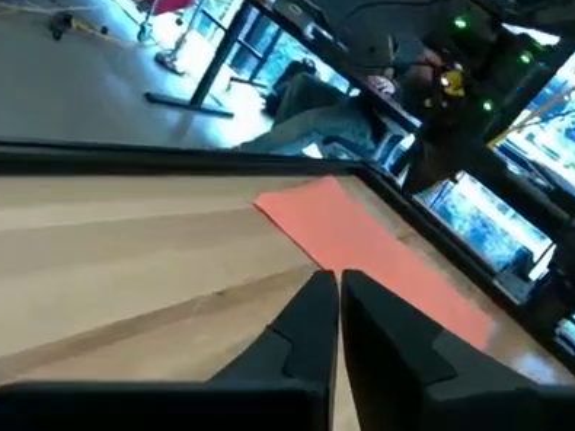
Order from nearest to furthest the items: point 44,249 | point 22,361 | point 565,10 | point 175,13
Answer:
point 22,361, point 44,249, point 565,10, point 175,13

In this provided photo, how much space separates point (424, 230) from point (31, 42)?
2.617m

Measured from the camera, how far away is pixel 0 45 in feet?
7.764

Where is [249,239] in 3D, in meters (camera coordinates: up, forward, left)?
(-0.025, 0.487, 0.039)

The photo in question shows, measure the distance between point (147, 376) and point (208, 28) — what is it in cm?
390.4

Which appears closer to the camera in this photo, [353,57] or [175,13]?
[353,57]

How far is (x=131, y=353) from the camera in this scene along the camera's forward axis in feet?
0.950

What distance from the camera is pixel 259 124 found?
11.914ft

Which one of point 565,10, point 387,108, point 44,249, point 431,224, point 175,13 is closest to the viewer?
point 44,249

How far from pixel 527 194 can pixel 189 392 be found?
134.9 cm

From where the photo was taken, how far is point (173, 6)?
3507 mm

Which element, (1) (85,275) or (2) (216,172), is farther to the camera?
(2) (216,172)

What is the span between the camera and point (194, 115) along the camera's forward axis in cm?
311.2

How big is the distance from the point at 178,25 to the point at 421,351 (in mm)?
4143

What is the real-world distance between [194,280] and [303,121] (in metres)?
2.420

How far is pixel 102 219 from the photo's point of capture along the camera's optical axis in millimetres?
373

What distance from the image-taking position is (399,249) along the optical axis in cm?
72.7

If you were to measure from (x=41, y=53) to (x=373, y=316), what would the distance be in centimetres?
298.8

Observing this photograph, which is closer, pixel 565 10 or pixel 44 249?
pixel 44 249

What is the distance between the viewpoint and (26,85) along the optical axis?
2218 mm

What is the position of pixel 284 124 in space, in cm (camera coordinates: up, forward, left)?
(53.2, 276.1, 1.8)

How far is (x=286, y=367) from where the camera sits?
62 millimetres

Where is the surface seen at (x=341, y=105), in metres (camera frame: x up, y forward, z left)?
(0.642, 2.754, -0.314)
